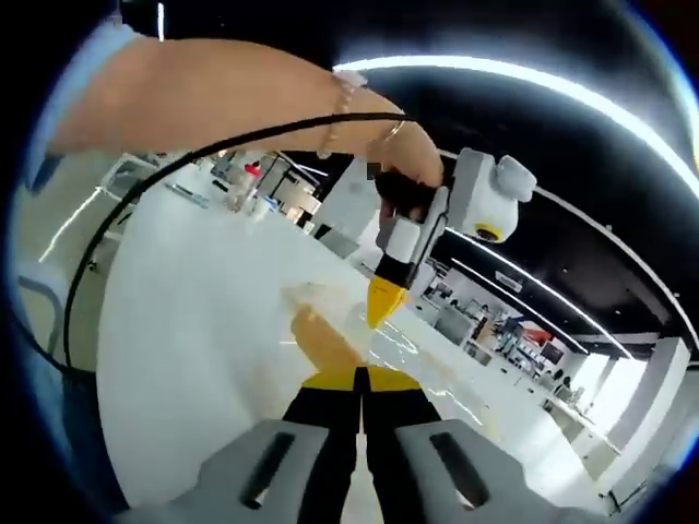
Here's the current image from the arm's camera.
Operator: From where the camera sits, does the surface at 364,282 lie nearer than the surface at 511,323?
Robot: yes
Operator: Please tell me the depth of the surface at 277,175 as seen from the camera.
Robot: It's 5.40 meters away.
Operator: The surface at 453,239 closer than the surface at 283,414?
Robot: no
